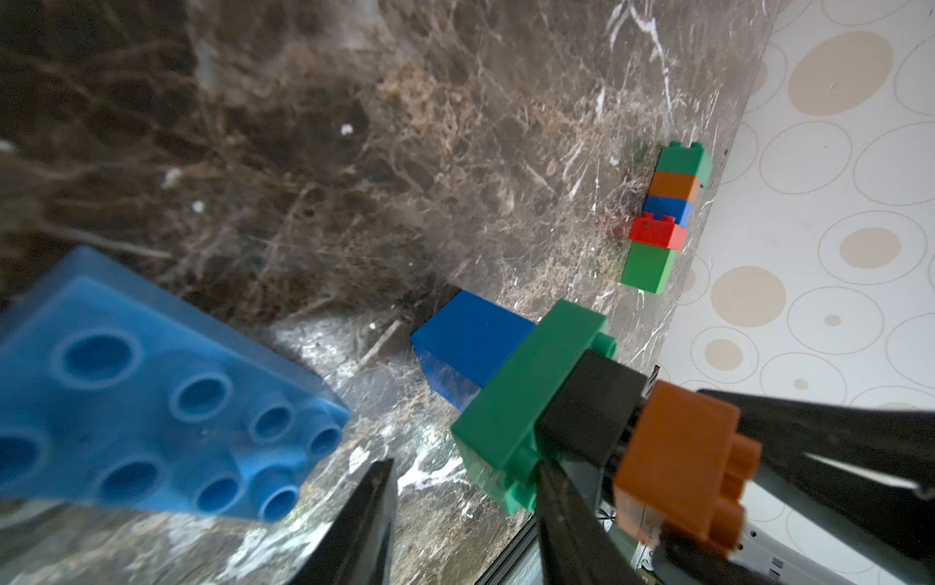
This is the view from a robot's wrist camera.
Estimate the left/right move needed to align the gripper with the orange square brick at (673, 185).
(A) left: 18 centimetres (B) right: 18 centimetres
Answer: (B)
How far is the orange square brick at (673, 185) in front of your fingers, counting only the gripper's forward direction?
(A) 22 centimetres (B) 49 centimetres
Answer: (A)
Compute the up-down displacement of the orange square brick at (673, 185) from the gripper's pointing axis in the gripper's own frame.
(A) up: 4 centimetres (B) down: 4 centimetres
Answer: (A)
